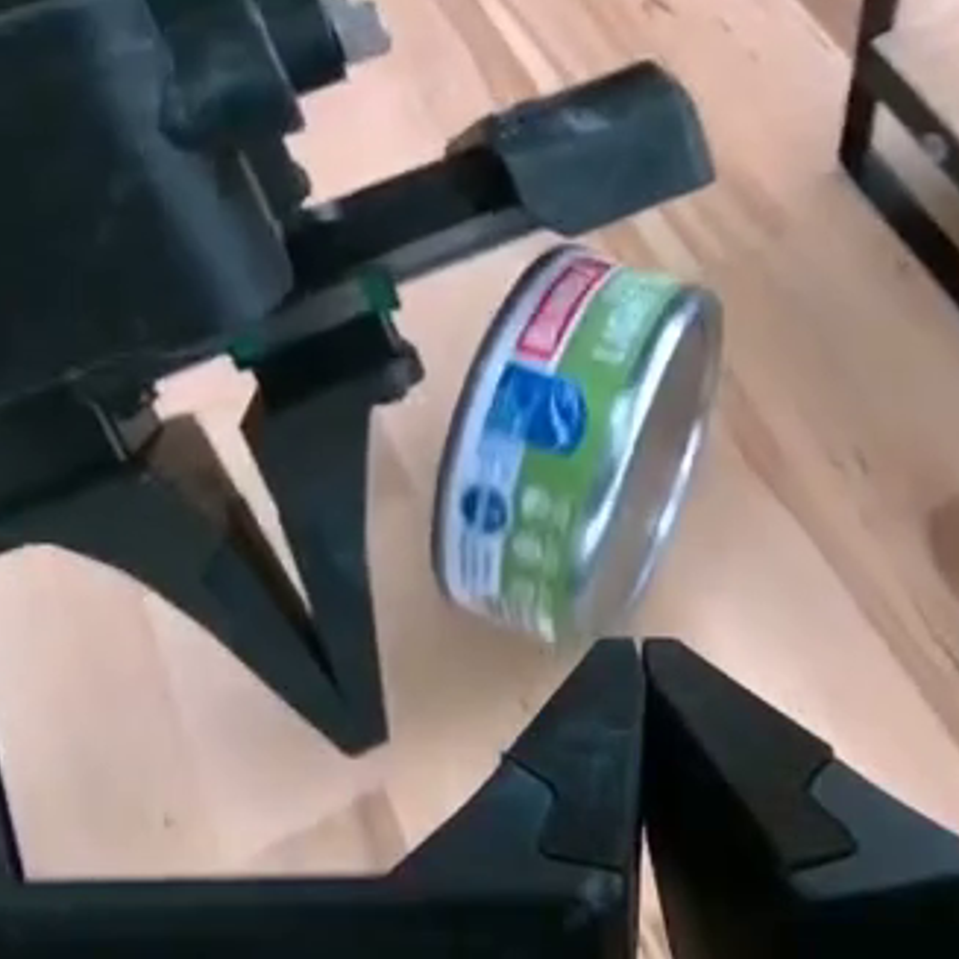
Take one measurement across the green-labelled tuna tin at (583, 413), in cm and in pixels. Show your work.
Actual span ≈ 7.4 cm
Endpoints: (511, 625), (633, 270)
Span in pixels = √((633 − 511)² + (625 − 270)²) = 375 px
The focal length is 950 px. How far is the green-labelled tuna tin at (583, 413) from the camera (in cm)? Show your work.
Distance = focal length × actual span / span in pixels = 950 × 7.4 / 375 = 18.7 cm
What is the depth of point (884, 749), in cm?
22.3
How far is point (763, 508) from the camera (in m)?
0.249
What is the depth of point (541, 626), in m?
0.187
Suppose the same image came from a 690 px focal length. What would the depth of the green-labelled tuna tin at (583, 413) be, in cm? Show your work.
Distance = focal length × actual span / span in pixels = 690 × 7.4 / 375 = 13.6 cm
